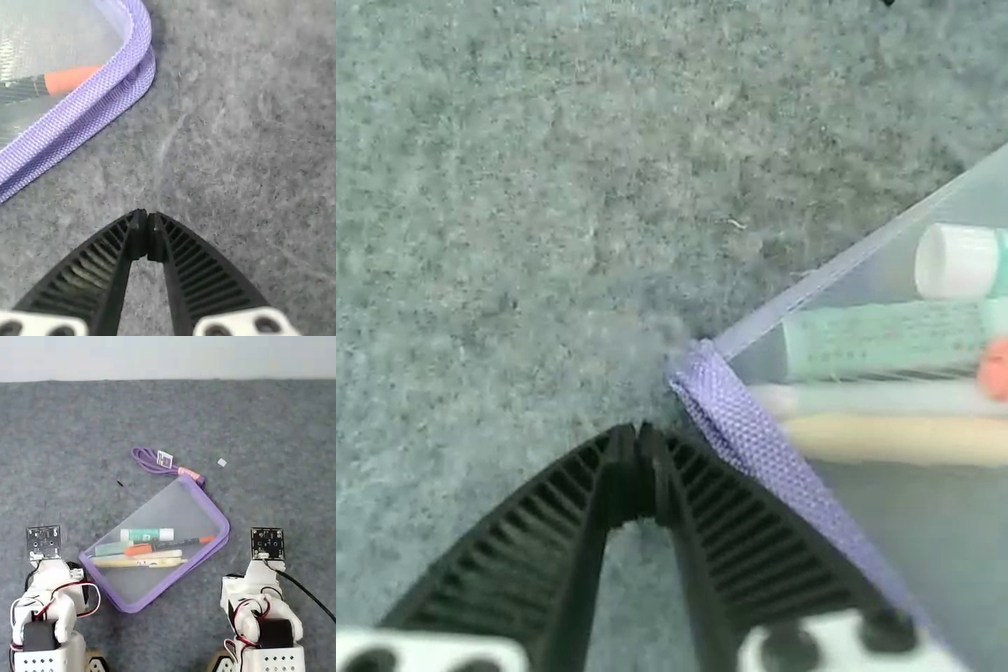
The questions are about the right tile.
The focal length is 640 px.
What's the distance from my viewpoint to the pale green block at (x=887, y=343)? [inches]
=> 6.0 inches
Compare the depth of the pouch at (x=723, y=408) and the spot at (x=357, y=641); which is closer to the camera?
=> The spot at (x=357, y=641)
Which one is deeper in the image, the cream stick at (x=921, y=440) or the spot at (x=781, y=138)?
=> The spot at (x=781, y=138)
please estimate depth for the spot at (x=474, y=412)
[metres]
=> 0.154 metres
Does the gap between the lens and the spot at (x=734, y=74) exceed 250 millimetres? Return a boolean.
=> False
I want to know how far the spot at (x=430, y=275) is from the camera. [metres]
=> 0.157 metres
